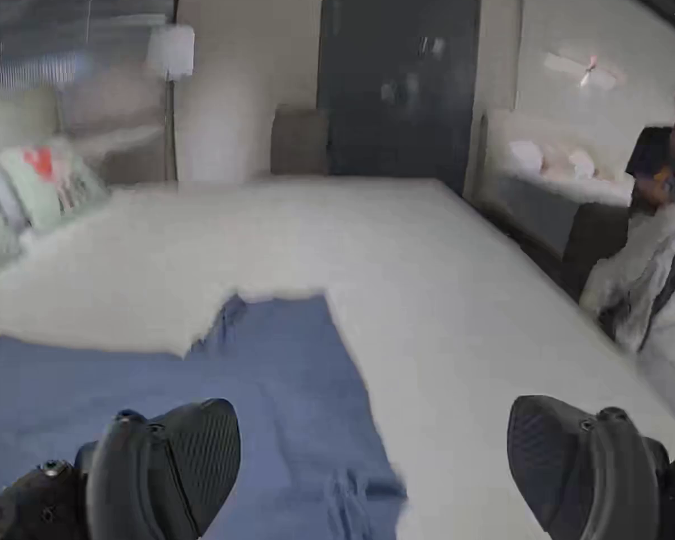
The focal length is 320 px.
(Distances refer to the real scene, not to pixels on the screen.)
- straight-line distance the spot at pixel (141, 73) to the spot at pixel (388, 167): 7.6 ft
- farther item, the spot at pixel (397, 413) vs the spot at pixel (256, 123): The spot at pixel (256, 123)
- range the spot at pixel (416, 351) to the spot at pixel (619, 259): 3.6 ft
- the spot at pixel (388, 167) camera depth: 9.2 ft
